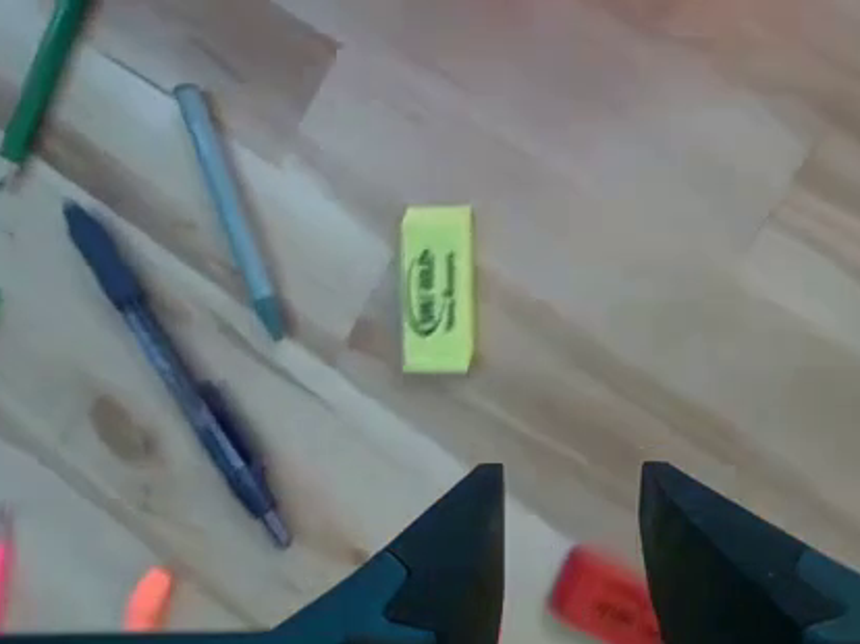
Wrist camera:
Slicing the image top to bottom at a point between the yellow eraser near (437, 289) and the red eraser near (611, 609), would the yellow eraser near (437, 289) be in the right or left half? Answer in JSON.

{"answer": "left"}

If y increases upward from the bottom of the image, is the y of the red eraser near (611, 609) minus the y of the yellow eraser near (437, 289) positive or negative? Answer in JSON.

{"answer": "negative"}

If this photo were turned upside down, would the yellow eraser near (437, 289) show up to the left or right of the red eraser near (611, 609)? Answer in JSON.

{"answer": "right"}

